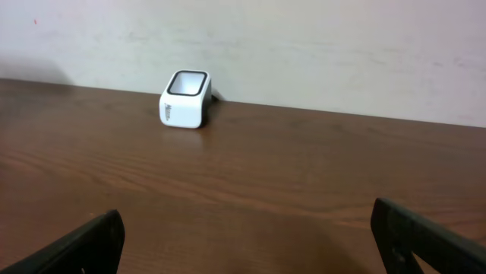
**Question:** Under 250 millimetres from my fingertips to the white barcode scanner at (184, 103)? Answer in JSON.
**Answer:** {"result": false}

